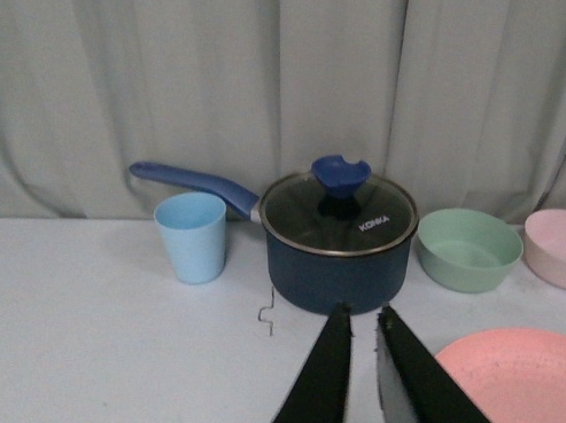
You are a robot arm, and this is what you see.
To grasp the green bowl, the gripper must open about 11.6 centimeters.
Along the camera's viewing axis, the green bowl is 57.6 centimeters out.
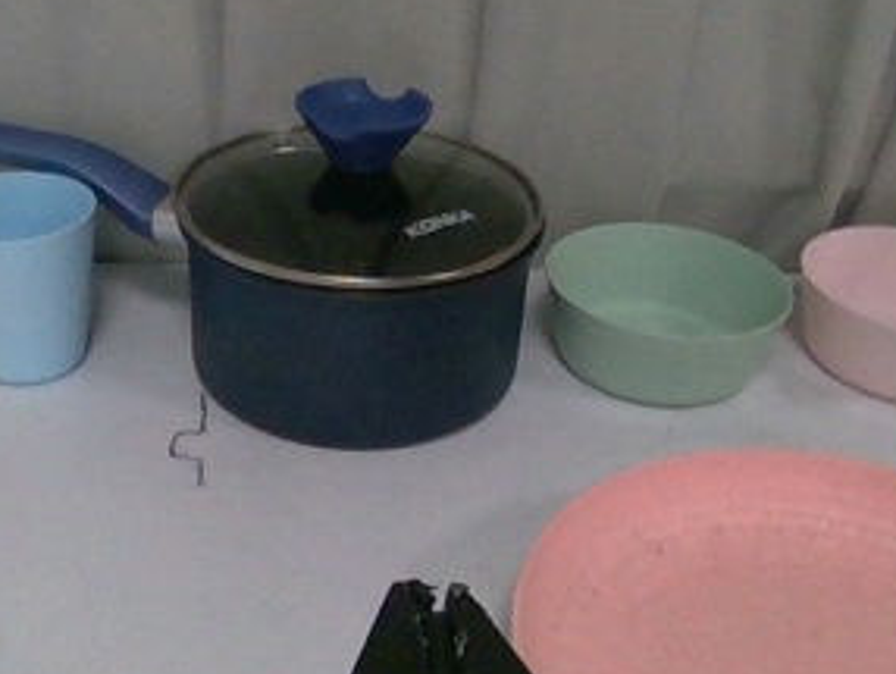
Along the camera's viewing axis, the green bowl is 57.2 centimeters out.
